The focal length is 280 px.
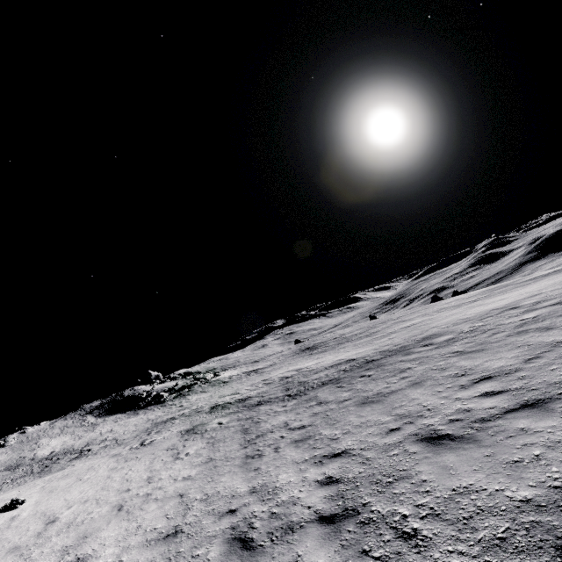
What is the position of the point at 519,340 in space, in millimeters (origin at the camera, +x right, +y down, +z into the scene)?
(7662, 1905, 9031)

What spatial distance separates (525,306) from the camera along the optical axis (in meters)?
13.4

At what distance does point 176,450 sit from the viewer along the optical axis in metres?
12.9

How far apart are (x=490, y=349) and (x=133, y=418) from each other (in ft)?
123

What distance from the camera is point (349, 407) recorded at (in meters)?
9.71

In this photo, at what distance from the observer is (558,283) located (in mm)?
15516

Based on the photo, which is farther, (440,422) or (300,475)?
(300,475)

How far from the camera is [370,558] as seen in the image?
11.8 feet

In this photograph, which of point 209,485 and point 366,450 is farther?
point 209,485

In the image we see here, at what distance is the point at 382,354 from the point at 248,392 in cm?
1187

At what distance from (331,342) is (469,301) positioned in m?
18.3

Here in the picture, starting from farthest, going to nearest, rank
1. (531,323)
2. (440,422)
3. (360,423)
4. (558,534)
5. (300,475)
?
(531,323), (360,423), (300,475), (440,422), (558,534)

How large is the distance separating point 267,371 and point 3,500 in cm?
2525

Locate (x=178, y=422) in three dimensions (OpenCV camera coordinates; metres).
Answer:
(-7.67, 10.63, 21.06)

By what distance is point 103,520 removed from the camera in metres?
7.87

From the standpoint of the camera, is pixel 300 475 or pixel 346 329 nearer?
pixel 300 475

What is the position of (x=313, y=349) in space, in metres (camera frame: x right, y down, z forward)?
(4.38, 9.41, 38.38)

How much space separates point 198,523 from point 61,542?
170 inches

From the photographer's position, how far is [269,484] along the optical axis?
6.68m

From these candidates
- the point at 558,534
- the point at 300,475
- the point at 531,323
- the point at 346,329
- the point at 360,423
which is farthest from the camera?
the point at 346,329

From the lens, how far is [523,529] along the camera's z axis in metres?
3.09

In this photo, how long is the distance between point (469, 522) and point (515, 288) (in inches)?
902

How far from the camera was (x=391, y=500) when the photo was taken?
4.42 m
